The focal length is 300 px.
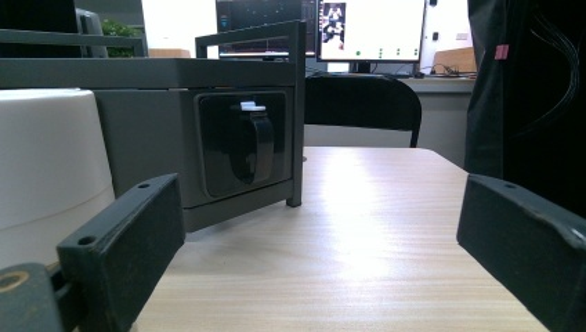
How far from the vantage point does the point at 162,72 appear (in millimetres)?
186

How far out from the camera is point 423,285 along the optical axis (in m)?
0.183

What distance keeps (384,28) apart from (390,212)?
1.709 meters

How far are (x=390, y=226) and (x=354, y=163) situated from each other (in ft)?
0.649

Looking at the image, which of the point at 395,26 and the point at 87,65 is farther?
the point at 395,26

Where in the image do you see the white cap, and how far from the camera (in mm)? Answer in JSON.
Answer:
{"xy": [49, 158], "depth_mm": 135}

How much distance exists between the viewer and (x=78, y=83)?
0.670ft

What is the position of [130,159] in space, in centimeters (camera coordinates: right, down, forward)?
(-10.9, -0.4, 20.3)

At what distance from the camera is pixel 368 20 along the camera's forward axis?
67.56 inches

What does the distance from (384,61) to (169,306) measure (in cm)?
185.3

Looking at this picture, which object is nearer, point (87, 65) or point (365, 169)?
point (87, 65)

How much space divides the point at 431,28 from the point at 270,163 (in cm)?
401.4

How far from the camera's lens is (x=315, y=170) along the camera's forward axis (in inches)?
16.39

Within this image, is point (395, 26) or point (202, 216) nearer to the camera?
point (202, 216)

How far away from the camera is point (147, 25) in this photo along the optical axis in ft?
11.866

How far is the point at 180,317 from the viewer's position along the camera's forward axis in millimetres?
154

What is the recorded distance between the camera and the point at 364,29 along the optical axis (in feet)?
5.692

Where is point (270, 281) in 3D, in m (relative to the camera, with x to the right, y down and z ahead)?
(-0.014, 0.071, 0.185)
